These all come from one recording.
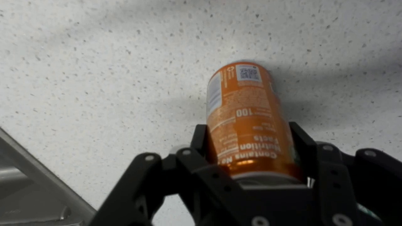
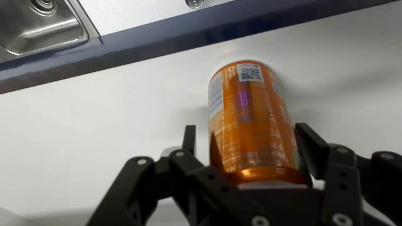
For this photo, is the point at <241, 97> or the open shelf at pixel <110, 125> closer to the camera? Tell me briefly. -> The point at <241, 97>, by the look of it.
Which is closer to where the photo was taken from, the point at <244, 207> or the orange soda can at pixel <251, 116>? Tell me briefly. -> I'd say the point at <244, 207>.
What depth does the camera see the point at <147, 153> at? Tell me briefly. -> 25.9 cm, roughly.
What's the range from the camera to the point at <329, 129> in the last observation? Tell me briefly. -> I'd estimate 22.9 cm.
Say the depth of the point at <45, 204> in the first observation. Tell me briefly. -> 45.5 cm, roughly.
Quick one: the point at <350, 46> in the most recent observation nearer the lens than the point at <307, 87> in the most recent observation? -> Yep
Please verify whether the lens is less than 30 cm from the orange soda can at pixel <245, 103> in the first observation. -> Yep
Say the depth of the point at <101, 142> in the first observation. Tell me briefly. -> The camera is 26.1 cm from the point at <101, 142> in the first observation.
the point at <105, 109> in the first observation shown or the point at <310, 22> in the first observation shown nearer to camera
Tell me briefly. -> It looks like the point at <310, 22> in the first observation shown is nearer.
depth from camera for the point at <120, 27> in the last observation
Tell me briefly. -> Somewhere near 83.8 cm.
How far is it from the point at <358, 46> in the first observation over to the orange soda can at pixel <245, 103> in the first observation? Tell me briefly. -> Approximately 10.3 cm.
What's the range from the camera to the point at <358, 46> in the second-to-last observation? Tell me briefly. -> Its depth is about 17.1 cm.
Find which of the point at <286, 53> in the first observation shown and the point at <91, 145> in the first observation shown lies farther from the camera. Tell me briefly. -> Probably the point at <91, 145> in the first observation shown.
